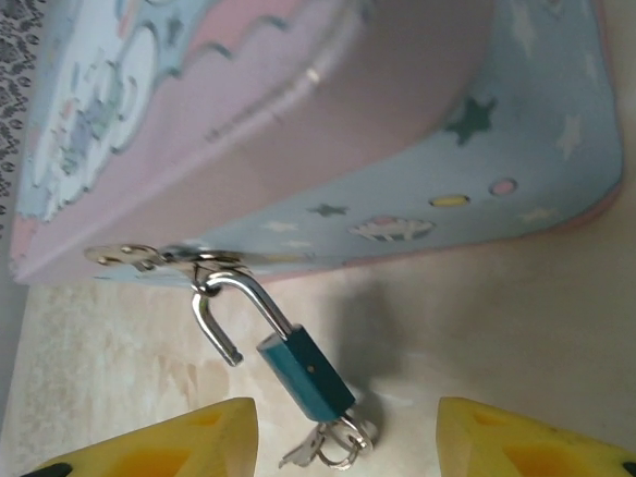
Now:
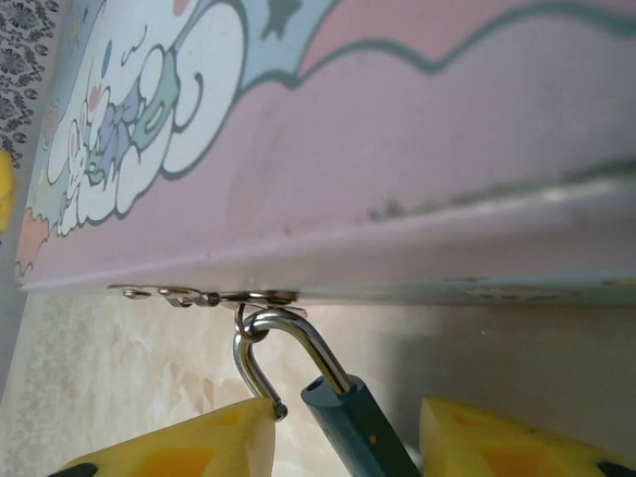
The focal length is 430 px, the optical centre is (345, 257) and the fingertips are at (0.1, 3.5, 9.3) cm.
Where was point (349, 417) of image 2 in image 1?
[289, 352]
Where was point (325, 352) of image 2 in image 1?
[269, 303]
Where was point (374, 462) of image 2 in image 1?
[313, 388]
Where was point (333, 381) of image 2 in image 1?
[278, 328]
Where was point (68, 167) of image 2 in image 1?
[48, 168]
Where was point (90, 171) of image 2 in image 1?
[66, 165]
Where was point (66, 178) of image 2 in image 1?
[48, 177]
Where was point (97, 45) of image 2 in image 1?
[67, 67]
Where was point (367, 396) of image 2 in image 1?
[304, 335]
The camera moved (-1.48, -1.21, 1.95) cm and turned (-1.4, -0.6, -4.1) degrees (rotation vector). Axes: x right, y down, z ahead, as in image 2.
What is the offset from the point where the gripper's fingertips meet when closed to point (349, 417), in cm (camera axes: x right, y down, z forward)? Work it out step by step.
Match in image 1: (289, 352)
Lens distortion: small
Corrected for the turn = (289, 352) rotated by (1.4, 0.6, 4.1) degrees = (288, 337)
Disparity in y = 337 - 417 = -80 px
Pixels from centre = 337 - 257 = 80 px
Depth = (focal length × move down - pixels from centre × move ahead) / disparity = (430 × (-1.21) - 80 × 1.95) / (-80) = (-520.3 - 156) / (-80) = -676.3 / (-80) = 8.5 cm
Right of the camera = (x - centre x) × depth / focal length = (349 - 345) × 8.5 / 430 = 0.1 cm
Down from the camera = (y - centre y) × depth / focal length = (417 - 257) × 8.5 / 430 = 3.2 cm
From the fingertips = (right, down, depth) - fingertips = (0.1, 3.2, 8.5) - (0.1, 3.5, 9.3) = (0.0, -0.3, -0.8) cm
Would the fingertips close on that exact spot? yes
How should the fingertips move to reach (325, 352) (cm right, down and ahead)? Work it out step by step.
Match in image 1: (269, 303)
Lens distortion: small
Corrected for the turn = (269, 303) rotated by (1.4, 0.6, 4.1) degrees = (271, 287)
Disparity in y = 287 - 352 = -65 px
Pixels from centre = 287 - 257 = 30 px
Depth = (focal length × move down - pixels from centre × move ahead) / disparity = (430 × (-1.21) - 30 × 1.95) / (-65) = (-520.3 - 58.5) / (-65) = -578.8 / (-65) = 8.9 cm
Right of the camera = (x - centre x) × depth / focal length = (325 - 345) × 8.9 / 430 = -0.4 cm
Down from the camera = (y - centre y) × depth / focal length = (352 - 257) × 8.9 / 430 = 2.0 cm
From the fingertips = (right, down, depth) - fingertips = (-0.4, 2.0, 8.9) - (0.1, 3.5, 9.3) = (-0.5, -1.5, -0.4) cm
Would the fingertips close on that exact spot? maybe
